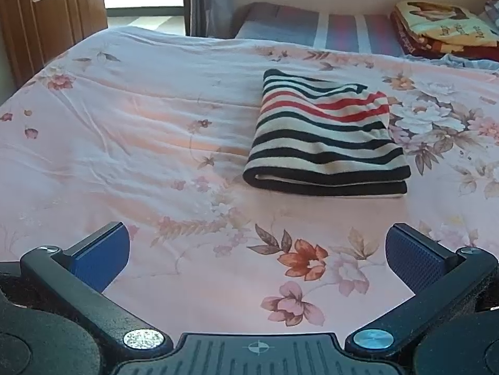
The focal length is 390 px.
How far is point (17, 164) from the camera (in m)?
0.49
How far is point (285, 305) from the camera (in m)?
0.38
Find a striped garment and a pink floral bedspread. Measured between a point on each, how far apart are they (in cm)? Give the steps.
Striped garment: pixel (321, 139), depth ≈ 56.0 cm
Pink floral bedspread: pixel (134, 129), depth ≈ 58.8 cm
Difference in the image plane ≈ 28.4 cm
Depth difference = 58.8 - 56.0 = 2.8 cm
Total distance = √(difference in the image plane² + depth difference²) = √(28.4² + 2.8²) = 28.5 cm
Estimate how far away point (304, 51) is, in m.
0.87
